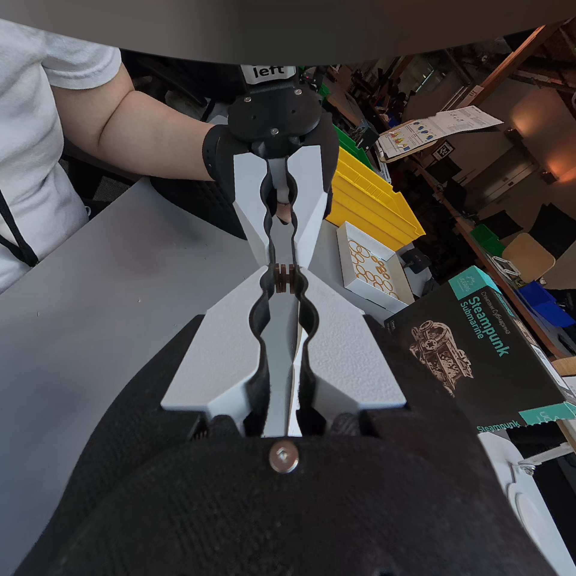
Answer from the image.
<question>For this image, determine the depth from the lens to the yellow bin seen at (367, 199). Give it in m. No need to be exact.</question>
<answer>Roughly 0.53 metres from the viewpoint.</answer>
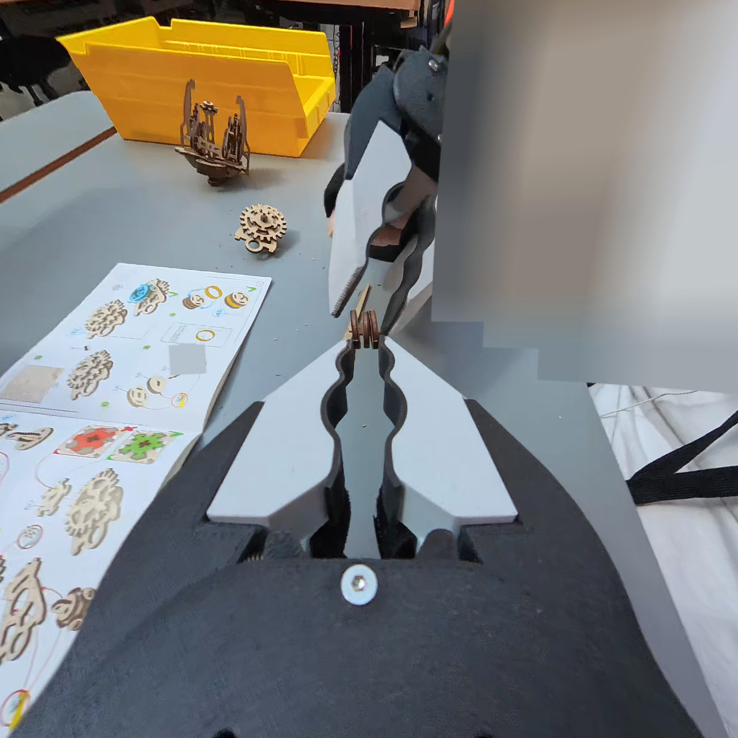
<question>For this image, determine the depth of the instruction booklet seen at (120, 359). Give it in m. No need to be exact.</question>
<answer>Roughly 0.22 metres from the viewpoint.</answer>
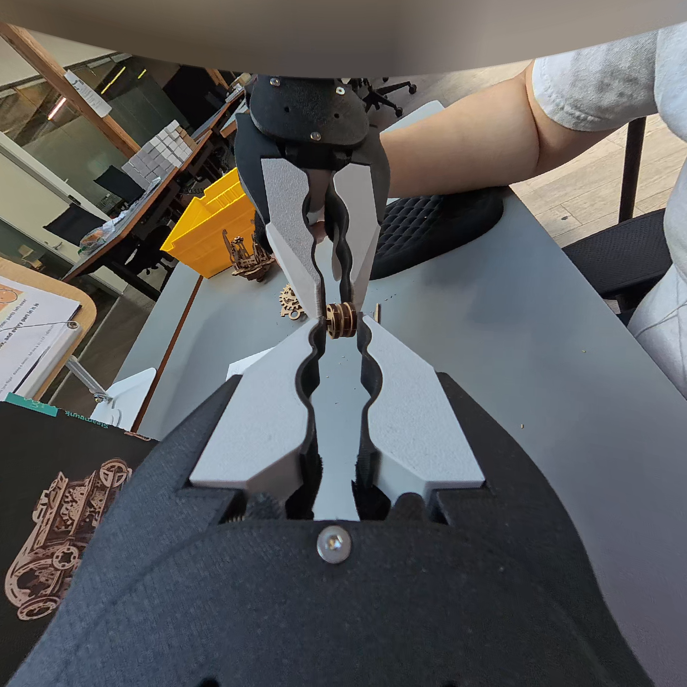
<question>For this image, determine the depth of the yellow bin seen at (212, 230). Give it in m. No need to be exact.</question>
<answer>Roughly 0.53 metres from the viewpoint.</answer>
